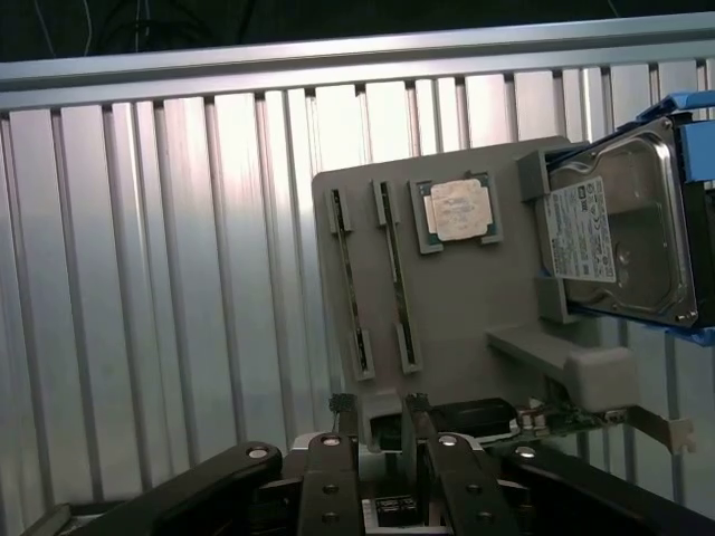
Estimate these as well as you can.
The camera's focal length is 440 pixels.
The gray tray near 469,318 lies at a distance from point 50,475 of about 356 mm.
Point 320,131 has a depth from the camera of 349 mm.
Looking through the camera, the hard drive near 615,235 is about 246 mm away.
Out of the square processor near 458,211 and point 678,191, the one further from the camera is the square processor near 458,211.
